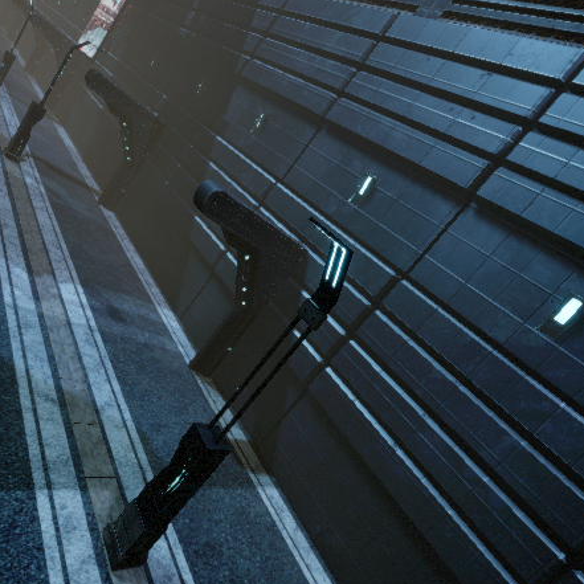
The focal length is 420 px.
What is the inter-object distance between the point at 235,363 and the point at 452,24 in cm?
1102

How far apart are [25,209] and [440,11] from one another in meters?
14.3

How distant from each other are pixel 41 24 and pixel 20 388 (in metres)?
32.3

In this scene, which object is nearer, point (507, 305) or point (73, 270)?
point (507, 305)

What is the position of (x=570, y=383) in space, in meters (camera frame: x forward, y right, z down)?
(7.57, 4.98, 1.67)

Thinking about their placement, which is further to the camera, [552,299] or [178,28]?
[178,28]

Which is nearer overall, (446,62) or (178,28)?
(446,62)

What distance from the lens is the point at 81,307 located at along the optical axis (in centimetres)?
1147

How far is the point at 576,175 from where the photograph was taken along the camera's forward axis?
8.60m

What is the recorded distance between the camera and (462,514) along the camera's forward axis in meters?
7.68

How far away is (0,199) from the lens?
13893 millimetres

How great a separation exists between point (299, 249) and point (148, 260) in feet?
28.1

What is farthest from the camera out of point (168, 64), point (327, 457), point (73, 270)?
point (168, 64)

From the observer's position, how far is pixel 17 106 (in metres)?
26.5

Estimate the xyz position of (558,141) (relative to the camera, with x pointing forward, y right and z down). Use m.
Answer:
(9.10, 5.47, -3.06)

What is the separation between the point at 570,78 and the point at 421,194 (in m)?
3.67

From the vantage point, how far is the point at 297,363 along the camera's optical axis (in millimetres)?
11108

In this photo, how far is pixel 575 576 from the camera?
21.0 ft

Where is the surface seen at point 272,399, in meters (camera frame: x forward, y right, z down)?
(11.48, -0.56, 3.00)

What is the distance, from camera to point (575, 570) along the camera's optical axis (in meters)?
6.52

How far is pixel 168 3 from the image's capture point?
25.7 m

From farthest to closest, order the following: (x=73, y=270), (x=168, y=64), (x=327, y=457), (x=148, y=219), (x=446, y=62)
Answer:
1. (x=168, y=64)
2. (x=148, y=219)
3. (x=73, y=270)
4. (x=446, y=62)
5. (x=327, y=457)

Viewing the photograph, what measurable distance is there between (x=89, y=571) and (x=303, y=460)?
5601mm
